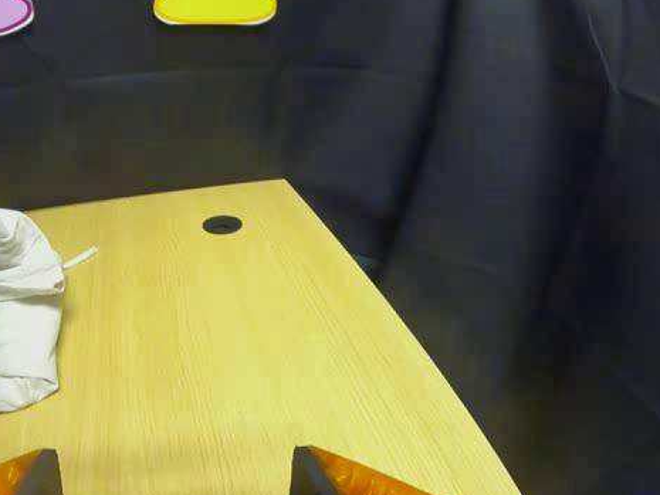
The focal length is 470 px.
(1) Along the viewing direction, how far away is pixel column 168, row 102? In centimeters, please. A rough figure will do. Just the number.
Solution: 57
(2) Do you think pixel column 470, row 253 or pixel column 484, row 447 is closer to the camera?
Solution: pixel column 484, row 447
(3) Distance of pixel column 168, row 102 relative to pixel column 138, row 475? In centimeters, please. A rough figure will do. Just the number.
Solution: 53
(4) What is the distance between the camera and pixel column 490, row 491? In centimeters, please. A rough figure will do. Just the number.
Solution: 28
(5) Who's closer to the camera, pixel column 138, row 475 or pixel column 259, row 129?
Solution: pixel column 138, row 475
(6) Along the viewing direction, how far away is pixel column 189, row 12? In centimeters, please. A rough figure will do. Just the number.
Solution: 49
